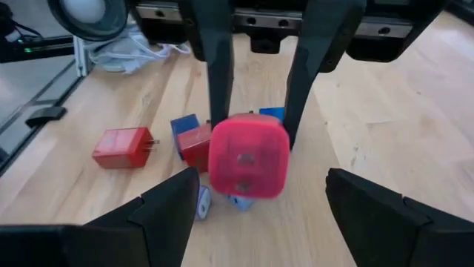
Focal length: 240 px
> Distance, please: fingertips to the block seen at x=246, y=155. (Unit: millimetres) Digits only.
14
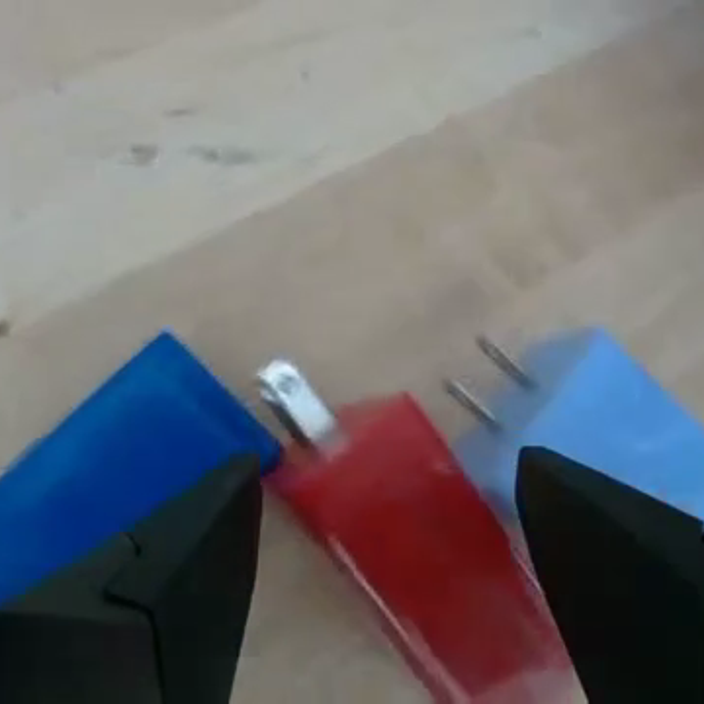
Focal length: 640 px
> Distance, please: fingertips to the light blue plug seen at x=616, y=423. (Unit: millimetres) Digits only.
53
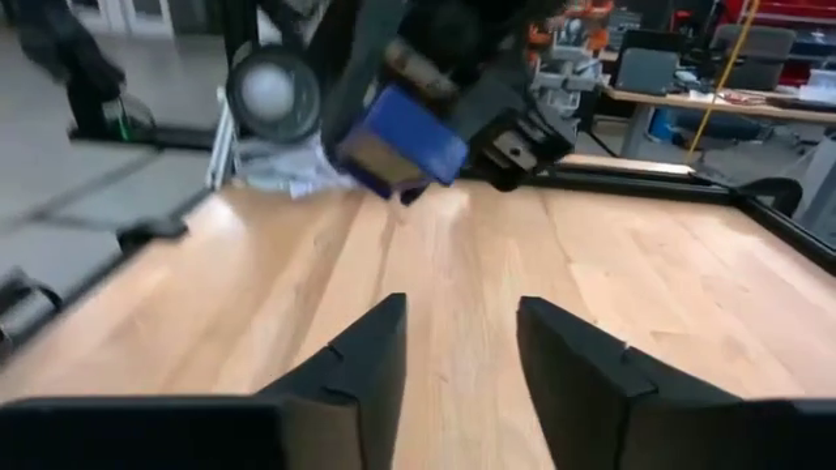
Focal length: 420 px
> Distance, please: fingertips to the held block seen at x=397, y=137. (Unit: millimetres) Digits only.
61
